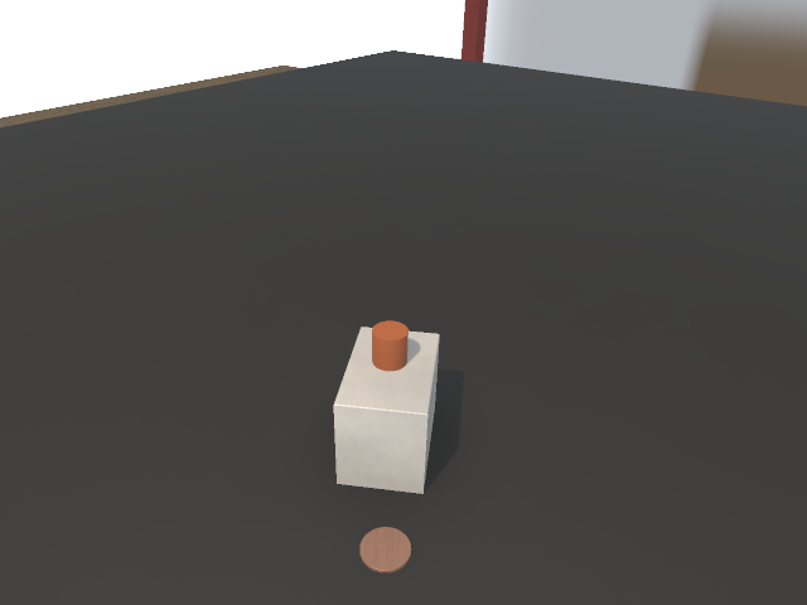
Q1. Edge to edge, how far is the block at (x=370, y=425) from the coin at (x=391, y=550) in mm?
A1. Approximately 25 millimetres

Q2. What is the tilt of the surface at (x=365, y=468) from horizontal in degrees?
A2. Approximately 90°

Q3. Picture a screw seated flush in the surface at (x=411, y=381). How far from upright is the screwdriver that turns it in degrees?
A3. Approximately 0°

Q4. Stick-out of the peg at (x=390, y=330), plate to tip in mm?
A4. Approximately 19 millimetres

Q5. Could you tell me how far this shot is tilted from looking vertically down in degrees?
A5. Approximately 59°

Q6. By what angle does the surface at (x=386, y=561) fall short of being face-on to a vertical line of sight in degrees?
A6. Approximately 0°

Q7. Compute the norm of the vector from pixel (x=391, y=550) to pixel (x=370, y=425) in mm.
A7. Approximately 57 millimetres

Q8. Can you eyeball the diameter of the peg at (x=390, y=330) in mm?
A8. Approximately 19 millimetres

